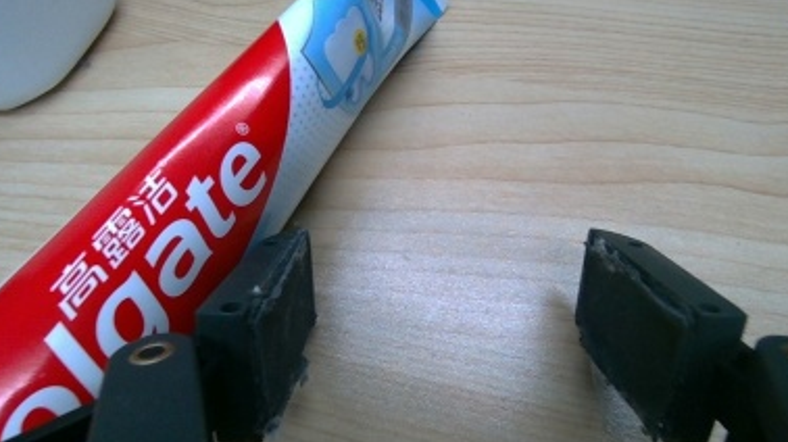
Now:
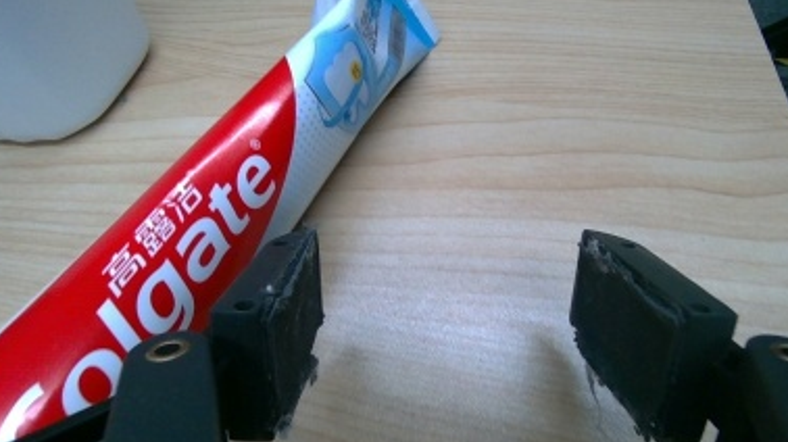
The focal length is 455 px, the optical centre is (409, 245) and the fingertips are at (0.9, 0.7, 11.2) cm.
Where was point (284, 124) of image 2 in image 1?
[277, 104]
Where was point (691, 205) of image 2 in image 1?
[725, 204]
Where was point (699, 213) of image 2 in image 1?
[733, 213]
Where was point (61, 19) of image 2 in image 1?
out of view
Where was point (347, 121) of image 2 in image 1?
[348, 101]
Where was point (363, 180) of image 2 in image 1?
[364, 167]
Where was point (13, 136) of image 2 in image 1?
out of view
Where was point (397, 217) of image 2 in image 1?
[401, 211]
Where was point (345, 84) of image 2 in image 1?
[347, 57]
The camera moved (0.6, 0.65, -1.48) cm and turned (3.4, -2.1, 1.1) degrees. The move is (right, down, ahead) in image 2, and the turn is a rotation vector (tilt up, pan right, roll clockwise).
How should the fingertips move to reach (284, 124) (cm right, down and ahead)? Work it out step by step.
Match in image 1: (277, 104)
Lens distortion: small
Without the rotation = (277, 104) rotated by (-3.4, 2.1, -1.1) degrees = (295, 137)
Parallax in y = 137 - 124 = 13 px
Pixels from centre = 137 - 245 = -108 px
Depth = (focal length * move down - pixels from centre * move ahead) / parallax = (455 * 0.65 - (-108) * (-1.48)) / 13 = (295.75 - 159.84) / 13 = 135.91 / 13 = 10.5 cm
Right of the camera = (x - centre x) * depth / focal length = (284 - 409) * 10.5 / 455 = -2.9 cm
Down from the camera = (y - centre y) * depth / focal length = (124 - 245) * 10.5 / 455 = -2.8 cm
From the fingertips = (right, down, depth) - fingertips = (-2.9, -2.8, 10.5) - (0.9, 0.7, 11.2) = (-3.8, -3.5, -0.7) cm
Would the fingertips close on that exact spot? no
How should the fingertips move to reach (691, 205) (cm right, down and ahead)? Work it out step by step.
Match in image 1: (725, 204)
Lens distortion: small
Without the rotation = (725, 204) rotated by (-3.4, 2.1, -1.1) degrees = (748, 224)
Parallax in x = 748 - 691 = 57 px
Pixels from centre = 748 - 409 = 339 px
Depth = (focal length * move right - pixels from centre * move ahead) / parallax = (455 * 0.6 - 339 * (-1.48)) / 57 = (273 - (-501.72)) / 57 = 774.72 / 57 = 13.6 cm
Right of the camera = (x - centre x) * depth / focal length = (691 - 409) * 13.6 / 455 = 8.4 cm
Down from the camera = (y - centre y) * depth / focal length = (205 - 245) * 13.6 / 455 = -1.2 cm
From the fingertips = (right, down, depth) - fingertips = (8.4, -1.2, 13.6) - (0.9, 0.7, 11.2) = (7.5, -1.9, 2.4) cm
Would the fingertips close on that exact spot? no
